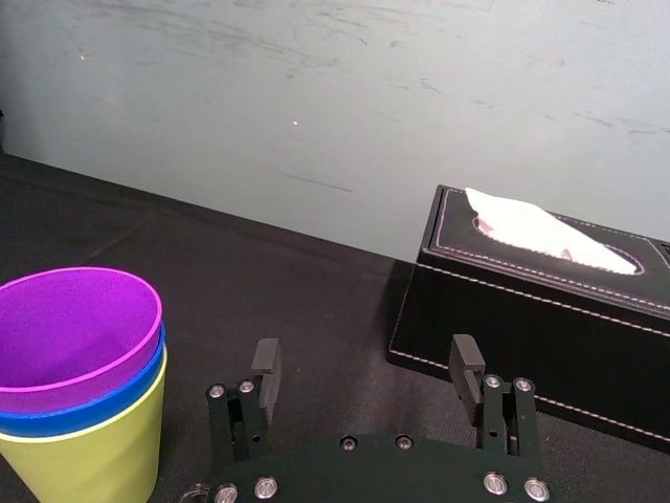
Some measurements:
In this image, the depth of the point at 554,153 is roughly 22.2 inches.
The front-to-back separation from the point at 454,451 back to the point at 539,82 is 16.2 inches.
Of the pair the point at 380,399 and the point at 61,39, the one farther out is the point at 61,39.
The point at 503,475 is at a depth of 4.4 inches.
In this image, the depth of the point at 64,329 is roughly 6.9 inches.
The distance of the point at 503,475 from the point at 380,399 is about 6.3 inches.
